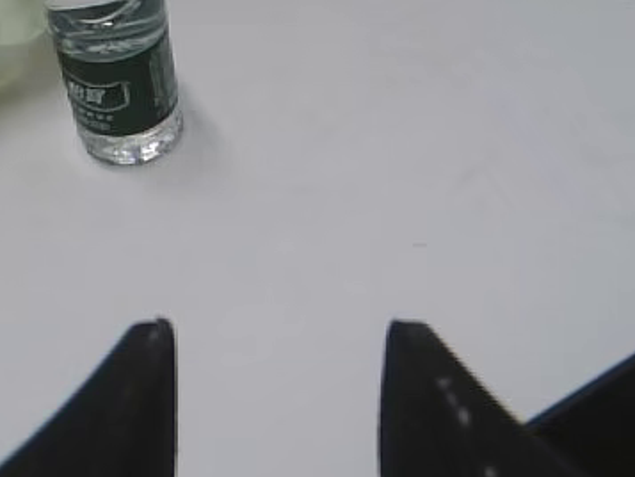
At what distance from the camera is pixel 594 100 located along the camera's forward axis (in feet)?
1.675

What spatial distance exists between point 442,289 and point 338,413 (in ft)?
0.271

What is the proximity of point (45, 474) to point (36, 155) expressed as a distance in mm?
425

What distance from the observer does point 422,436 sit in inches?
3.82

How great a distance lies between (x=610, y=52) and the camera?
1.755 feet

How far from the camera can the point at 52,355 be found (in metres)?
0.405

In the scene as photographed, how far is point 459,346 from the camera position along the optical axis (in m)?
0.414

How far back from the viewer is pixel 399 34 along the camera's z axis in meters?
0.544

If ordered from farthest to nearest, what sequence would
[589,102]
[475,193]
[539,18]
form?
1. [539,18]
2. [589,102]
3. [475,193]

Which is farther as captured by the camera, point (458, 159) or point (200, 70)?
point (200, 70)

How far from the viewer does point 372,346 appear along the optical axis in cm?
41.2

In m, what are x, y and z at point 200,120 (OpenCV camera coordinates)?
(-0.068, -0.068, 0.498)

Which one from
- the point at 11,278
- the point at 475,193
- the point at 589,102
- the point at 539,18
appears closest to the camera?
the point at 11,278

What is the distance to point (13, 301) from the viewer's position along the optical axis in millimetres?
422

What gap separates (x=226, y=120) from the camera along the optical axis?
1.634 ft

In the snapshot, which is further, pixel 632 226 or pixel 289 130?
pixel 289 130

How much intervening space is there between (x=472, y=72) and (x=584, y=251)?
0.136 m

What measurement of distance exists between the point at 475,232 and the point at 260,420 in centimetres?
14.7

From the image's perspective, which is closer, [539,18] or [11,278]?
[11,278]

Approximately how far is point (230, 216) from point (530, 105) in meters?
0.187

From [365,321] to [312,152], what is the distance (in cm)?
11.0

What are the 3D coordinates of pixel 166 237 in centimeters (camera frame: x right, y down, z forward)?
(-7.8, 0.0, 44.7)

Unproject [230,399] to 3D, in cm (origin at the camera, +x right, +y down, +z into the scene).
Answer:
(-3.9, 7.1, 39.4)
